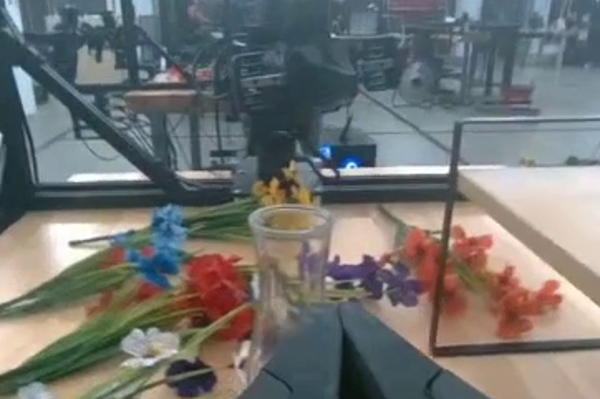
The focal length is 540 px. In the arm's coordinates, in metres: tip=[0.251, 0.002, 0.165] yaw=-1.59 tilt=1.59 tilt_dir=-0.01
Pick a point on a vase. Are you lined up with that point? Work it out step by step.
Vase: pixel (289, 278)
Where the gripper would land if lowered straight down: below the image
Gap right in the image ~ -0.010 m
Gap up in the image ~ 0.161 m
Image right, in the arm's axes = (cos(yaw), sin(yaw)) = (cos(-1.59), sin(-1.59)) = (-0.019, -1.000)
Image up, in the arm's axes = (-sin(yaw), cos(yaw)) = (1.000, -0.019)
Move = gap right * image right + gap up * image up = -0.010 * (-0.019, -1.000) + 0.161 * (1.000, -0.019) = (0.161, 0.007) m
Target = tip + move = (0.251, 0.002) + (0.161, 0.007) = (0.412, 0.009) m
Distance to move = sqrt(0.161**2 + 0.007**2) = 0.161 m
Lined up (within 0.02 m)? 0.161 >= 0.02, so no
